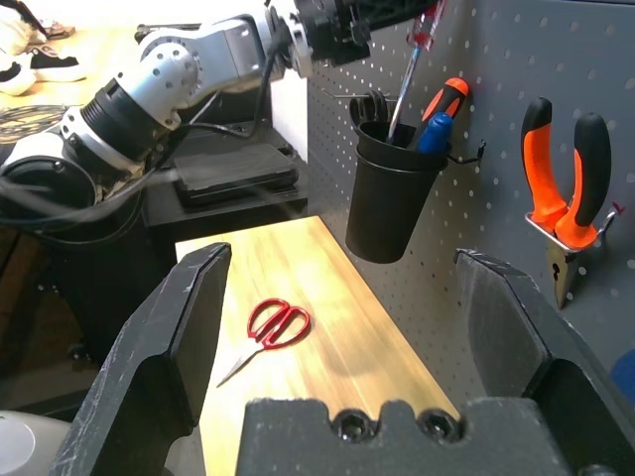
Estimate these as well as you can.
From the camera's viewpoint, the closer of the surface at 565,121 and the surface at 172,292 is the surface at 172,292.
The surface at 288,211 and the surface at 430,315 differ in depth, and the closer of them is the surface at 430,315.
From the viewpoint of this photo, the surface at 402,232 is 0.357 metres away.
